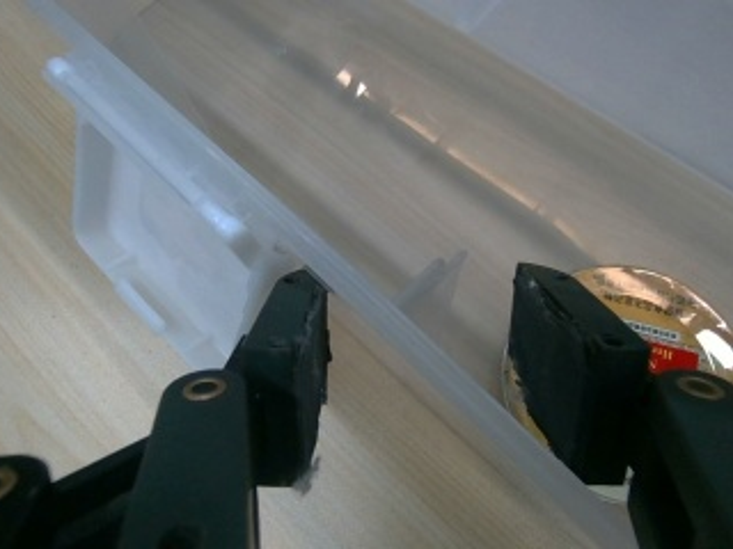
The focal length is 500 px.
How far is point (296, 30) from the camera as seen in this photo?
0.756 ft

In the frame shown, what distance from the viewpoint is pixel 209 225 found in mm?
86

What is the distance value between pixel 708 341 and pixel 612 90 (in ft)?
0.40

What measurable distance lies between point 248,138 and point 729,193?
193mm

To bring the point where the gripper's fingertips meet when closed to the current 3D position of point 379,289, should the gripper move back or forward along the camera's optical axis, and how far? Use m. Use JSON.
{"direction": "forward", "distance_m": 0.074}

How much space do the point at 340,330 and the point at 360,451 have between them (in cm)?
4.3

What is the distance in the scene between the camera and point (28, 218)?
21.0cm

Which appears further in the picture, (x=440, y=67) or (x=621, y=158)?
(x=440, y=67)

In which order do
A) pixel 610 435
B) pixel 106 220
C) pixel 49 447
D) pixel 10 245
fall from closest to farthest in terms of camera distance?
1. pixel 610 435
2. pixel 106 220
3. pixel 49 447
4. pixel 10 245

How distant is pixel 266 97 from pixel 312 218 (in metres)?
0.06

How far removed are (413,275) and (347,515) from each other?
8.6 centimetres

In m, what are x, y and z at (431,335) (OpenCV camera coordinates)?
(0.023, 0.022, 0.178)

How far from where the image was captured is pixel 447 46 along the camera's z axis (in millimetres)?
220

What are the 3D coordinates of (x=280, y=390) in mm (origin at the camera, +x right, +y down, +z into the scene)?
(-12, 16, 69)

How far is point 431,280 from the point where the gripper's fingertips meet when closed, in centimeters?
7.5

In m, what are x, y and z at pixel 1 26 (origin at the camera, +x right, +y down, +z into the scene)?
(-0.180, -0.123, 0.248)

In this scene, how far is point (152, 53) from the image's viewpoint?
234mm

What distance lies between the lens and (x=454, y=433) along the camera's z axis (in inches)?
6.60

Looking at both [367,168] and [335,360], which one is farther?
[367,168]

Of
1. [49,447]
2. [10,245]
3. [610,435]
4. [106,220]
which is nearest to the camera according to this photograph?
[610,435]

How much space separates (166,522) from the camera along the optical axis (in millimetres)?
46

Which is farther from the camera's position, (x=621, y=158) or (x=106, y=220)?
(x=621, y=158)

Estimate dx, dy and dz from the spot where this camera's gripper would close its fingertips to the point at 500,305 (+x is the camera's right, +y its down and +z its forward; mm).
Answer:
(38, 5, 68)

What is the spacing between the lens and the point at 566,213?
18.9 centimetres

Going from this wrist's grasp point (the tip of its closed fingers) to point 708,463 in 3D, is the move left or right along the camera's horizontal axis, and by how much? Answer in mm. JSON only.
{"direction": "right", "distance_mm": 26}

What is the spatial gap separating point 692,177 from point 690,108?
0.106 ft

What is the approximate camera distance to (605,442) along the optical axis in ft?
0.24
